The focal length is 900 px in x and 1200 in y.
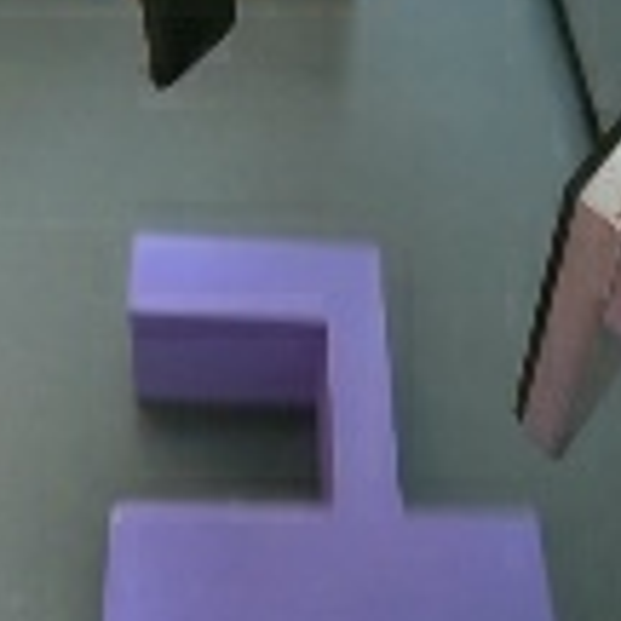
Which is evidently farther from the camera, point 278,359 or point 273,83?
point 273,83

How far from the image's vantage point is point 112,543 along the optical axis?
0.198m

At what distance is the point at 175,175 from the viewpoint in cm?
29.6

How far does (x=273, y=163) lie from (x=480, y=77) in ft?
0.283

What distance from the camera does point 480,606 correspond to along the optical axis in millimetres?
200

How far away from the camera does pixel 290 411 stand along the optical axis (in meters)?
0.256

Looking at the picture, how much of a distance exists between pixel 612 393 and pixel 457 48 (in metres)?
0.122

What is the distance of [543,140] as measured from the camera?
12.68 inches

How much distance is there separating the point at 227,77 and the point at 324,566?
0.535 feet

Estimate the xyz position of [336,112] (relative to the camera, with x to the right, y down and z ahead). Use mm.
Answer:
(9, -52, 318)

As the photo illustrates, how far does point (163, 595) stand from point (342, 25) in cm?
19.9

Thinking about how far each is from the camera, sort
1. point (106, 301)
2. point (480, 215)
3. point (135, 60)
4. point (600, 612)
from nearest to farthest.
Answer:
point (600, 612), point (106, 301), point (480, 215), point (135, 60)

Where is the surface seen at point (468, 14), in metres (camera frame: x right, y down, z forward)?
(0.061, -0.086, 0.352)

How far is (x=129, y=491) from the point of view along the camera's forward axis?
0.784ft

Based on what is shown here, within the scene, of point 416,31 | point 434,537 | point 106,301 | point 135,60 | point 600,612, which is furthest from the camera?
point 416,31

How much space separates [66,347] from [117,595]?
0.269 ft

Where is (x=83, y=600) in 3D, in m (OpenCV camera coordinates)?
(-0.057, 0.055, 0.223)

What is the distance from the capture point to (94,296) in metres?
0.269

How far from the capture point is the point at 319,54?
1.089ft

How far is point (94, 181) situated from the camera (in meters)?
0.291

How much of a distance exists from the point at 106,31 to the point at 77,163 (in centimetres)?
5.1

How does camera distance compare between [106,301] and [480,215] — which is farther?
[480,215]

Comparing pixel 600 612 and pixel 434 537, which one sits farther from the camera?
pixel 600 612
